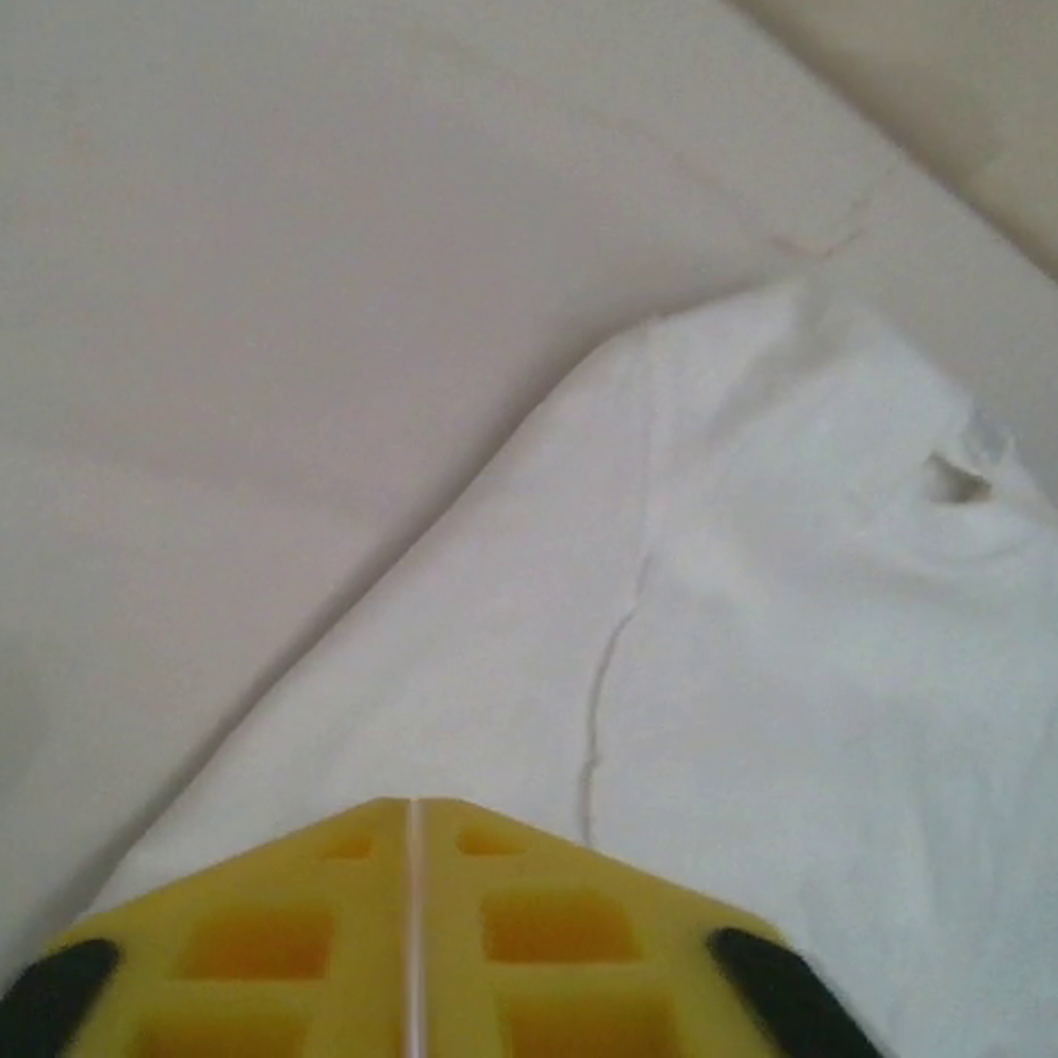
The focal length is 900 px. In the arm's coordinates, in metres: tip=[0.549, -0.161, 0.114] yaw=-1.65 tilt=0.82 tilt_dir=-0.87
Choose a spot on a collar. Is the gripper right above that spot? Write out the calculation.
Collar: pixel (961, 472)
Going straight down, the gripper lands at: (132, 741)
Offset right in the picture ≈ 0.330 m
Offset up in the picture ≈ 0.070 m
Picture right, in the arm's axes = (cos(yaw), sin(yaw)) = (cos(-1.65), sin(-1.65)) = (-0.079, -0.997)
Picture up, in the arm's axes = (-sin(yaw), cos(yaw)) = (0.997, -0.079)
Move = offset right · picture right + offset up · picture up = 0.330 · (-0.079, -0.997) + 0.070 · (0.997, -0.079) = (0.044, -0.335) m
Target = tip + move = (0.549, -0.161) + (0.044, -0.335) = (0.593, -0.496) m
Distance to move = √(0.044² + (-0.335)²) = 0.338 m
Lined up (within 0.02 m)? 0.338 ≥ 0.02, so no
